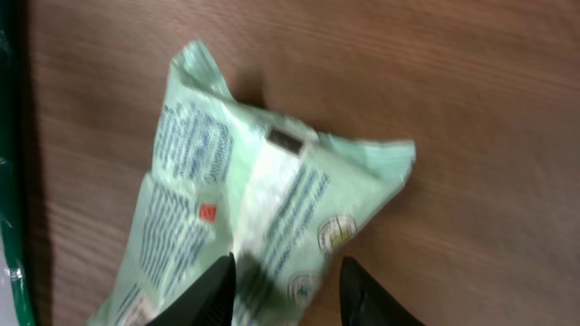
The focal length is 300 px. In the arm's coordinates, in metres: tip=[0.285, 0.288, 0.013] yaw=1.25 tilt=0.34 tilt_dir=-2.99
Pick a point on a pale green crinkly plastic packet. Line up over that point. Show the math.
Pale green crinkly plastic packet: pixel (263, 181)
Where the gripper would land: (286, 269)
Offset right in the image ≈ -0.009 m
Offset up in the image ≈ 0.029 m
Image right, in the arm's axes = (cos(yaw), sin(yaw)) = (cos(1.25), sin(1.25)) = (0.315, 0.949)
Image up, in the arm's axes = (-sin(yaw), cos(yaw)) = (-0.949, 0.315)
Move = offset right × image right + offset up × image up = -0.009 × (0.315, 0.949) + 0.029 × (-0.949, 0.315) = (-0.030, 0.001) m
New position = tip + move = (0.285, 0.288) + (-0.030, 0.001) = (0.255, 0.289) m
Distance to move = √((-0.030)² + 0.001²) = 0.030 m
Lined up before the move (within 0.02 m)? 0.030 ≥ 0.02, so no
